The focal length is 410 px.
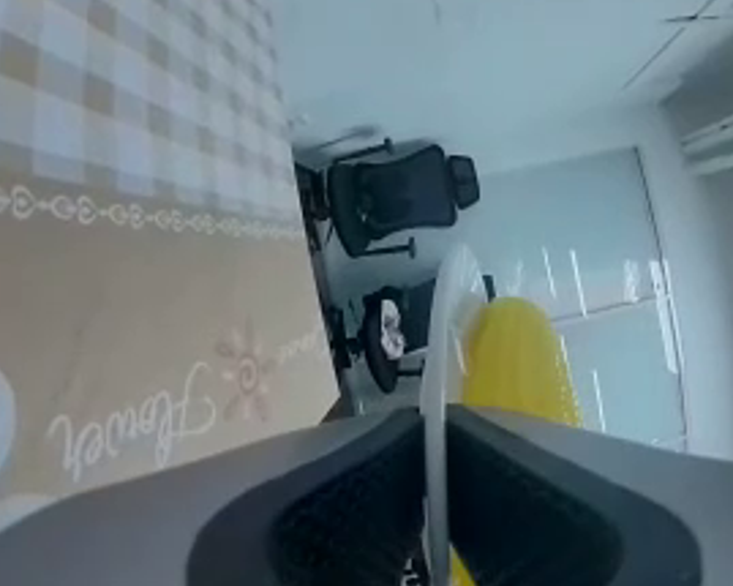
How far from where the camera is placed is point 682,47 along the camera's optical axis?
4.233 ft

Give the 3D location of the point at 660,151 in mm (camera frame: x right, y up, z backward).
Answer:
(1862, 842, -2119)

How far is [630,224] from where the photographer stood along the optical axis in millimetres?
2240

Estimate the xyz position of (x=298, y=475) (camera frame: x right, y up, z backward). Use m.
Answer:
(-0.014, -0.037, -0.083)

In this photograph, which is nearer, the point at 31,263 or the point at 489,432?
the point at 489,432

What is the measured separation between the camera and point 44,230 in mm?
217

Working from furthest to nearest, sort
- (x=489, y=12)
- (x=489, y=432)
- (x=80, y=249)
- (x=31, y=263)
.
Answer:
(x=489, y=12), (x=80, y=249), (x=31, y=263), (x=489, y=432)

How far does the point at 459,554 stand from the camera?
10.5 cm

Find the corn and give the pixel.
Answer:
[516,352]

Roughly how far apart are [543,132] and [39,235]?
8.456ft

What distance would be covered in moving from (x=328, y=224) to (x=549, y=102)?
142.9 centimetres

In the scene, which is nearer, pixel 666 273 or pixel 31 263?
pixel 31 263

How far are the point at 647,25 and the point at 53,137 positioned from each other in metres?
1.769

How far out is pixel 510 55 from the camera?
130.2 cm

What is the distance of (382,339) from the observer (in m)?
2.136

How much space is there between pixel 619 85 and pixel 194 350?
2.287 m

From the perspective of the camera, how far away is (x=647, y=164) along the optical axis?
2.151 metres

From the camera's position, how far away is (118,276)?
10.82 inches
